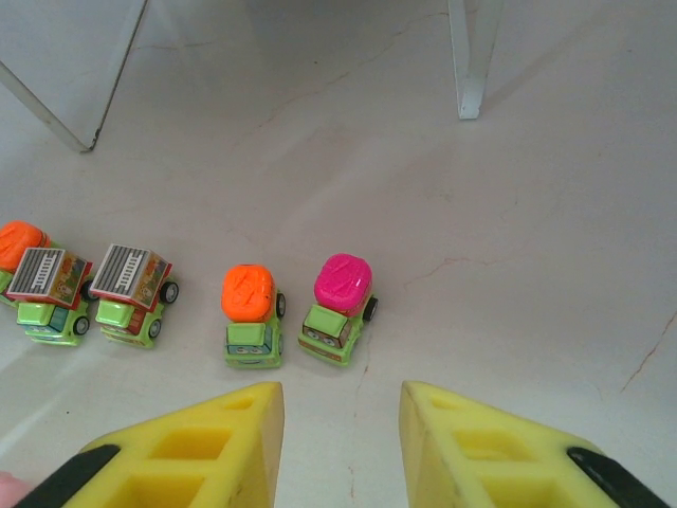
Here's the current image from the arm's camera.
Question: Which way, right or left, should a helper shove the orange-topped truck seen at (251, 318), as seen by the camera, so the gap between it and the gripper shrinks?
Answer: Right

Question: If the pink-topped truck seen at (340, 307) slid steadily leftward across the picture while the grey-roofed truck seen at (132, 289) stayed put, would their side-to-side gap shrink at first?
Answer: Yes

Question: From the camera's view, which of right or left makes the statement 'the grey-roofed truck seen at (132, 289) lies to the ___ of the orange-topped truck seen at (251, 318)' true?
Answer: Left

